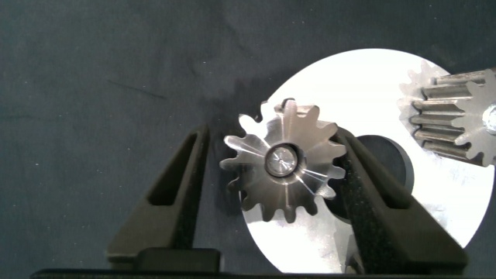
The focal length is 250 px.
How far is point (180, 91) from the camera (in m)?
0.133
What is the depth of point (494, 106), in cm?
10.6
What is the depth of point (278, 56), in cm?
13.1
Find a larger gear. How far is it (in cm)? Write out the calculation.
Pixel: (283, 162)
Edges: (229, 184), (330, 140)
Size in the image = √((330 − 229)² + (184 − 140)²) = 110 px
Real size ≈ 4.5 cm
Depth = focal length × real size / size in the image = 250 × 4.5 / 110 = 10.2 cm
